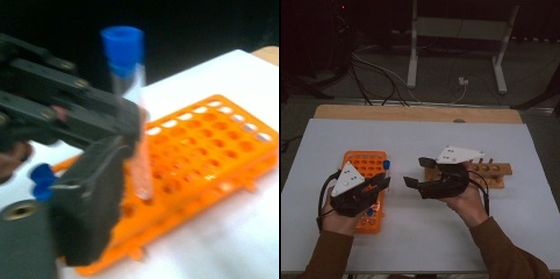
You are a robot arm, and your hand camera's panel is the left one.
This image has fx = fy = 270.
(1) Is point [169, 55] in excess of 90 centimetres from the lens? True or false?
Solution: True
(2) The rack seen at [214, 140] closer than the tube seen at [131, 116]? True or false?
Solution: False
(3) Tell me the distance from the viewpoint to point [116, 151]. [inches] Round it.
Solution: Around 4 inches
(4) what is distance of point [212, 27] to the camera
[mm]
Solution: Around 1282 millimetres
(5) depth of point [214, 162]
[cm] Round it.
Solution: Around 27 centimetres
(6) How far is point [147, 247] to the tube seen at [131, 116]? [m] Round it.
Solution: Around 0.17 metres
